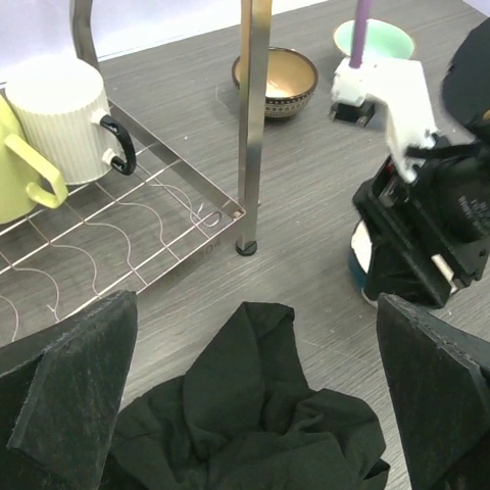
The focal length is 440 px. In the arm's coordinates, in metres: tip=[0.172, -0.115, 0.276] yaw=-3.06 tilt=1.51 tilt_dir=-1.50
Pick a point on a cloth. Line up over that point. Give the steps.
Cloth: at (232, 428)
Going straight down, the gripper lands at: (242, 435)
Gap right in the image ≈ -0.008 m
Gap up in the image ≈ 0.013 m
Image right, in the arm's axes = (cos(yaw), sin(yaw)) = (cos(-3.06), sin(-3.06)) = (-0.997, -0.082)
Image up, in the arm's axes = (-sin(yaw), cos(yaw)) = (0.082, -0.997)
Move = gap right × image right + gap up × image up = -0.008 × (-0.997, -0.082) + 0.013 × (0.082, -0.997) = (0.009, -0.012) m
Target = tip + move = (0.172, -0.115) + (0.009, -0.012) = (0.181, -0.127) m
Distance to move = √(0.009² + (-0.012)²) = 0.015 m
Lined up to begin with (within 0.02 m)? 0.015 < 0.02, so yes
